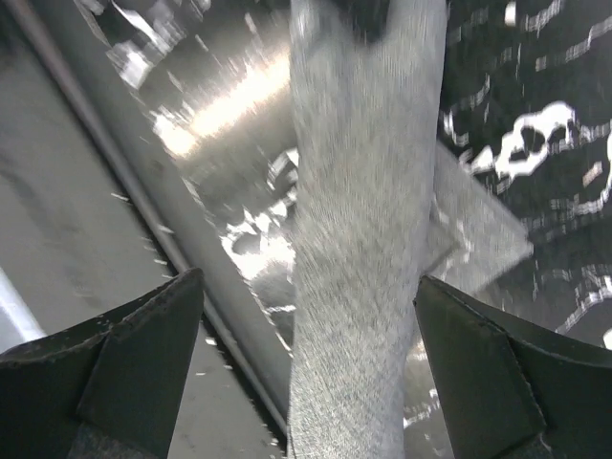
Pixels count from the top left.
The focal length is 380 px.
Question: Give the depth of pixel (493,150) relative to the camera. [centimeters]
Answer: 19.7

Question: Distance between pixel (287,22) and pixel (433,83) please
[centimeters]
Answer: 8.7

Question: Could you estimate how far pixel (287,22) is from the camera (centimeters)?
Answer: 20.0

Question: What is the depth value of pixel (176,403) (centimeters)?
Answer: 12.2

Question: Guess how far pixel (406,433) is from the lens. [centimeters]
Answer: 24.4

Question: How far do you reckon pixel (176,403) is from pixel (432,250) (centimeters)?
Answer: 15.4

